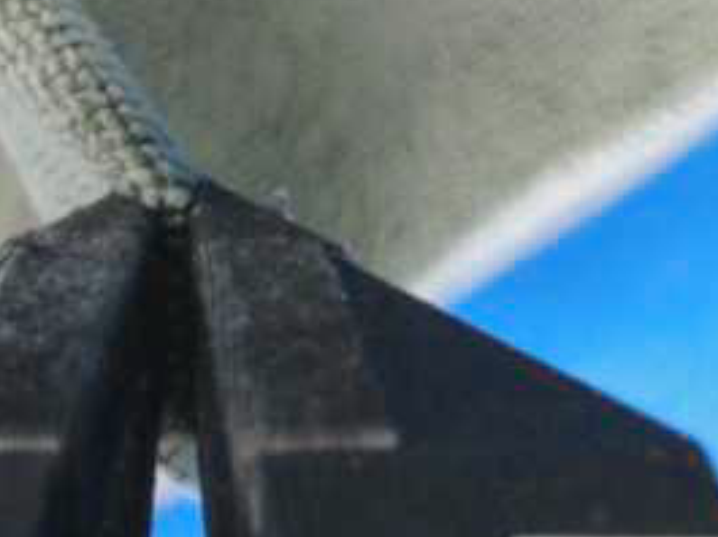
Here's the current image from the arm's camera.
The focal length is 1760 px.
Kindly provide the distance between the point at (586,440) and the point at (377,313).
a: 5.4 cm
b: 0.5 cm
c: 2.5 cm
d: 1.1 cm
c
Out of the point at (158,359) and the point at (377,313), which is closer in?
a: the point at (377,313)
b: the point at (158,359)
a
If I'm looking through this camera, how far away is the point at (451,497)?
a: 25.7 cm
b: 8.4 cm
c: 14.7 cm
d: 44.9 cm
b
How far does the point at (158,359) sit from the point at (638,370)?
a: 28.4 cm
b: 13.4 cm
b
Based on this photo, what's the distance between the point at (697,532) and the point at (451,497)?
1.1 cm.
Find which of the point at (586,440) and the point at (291,12) lies farther from the camera.
a: the point at (291,12)
b: the point at (586,440)
a
Which is nearer to the camera, would you say: the point at (697,532) or the point at (638,370)?
a: the point at (697,532)
b: the point at (638,370)
a
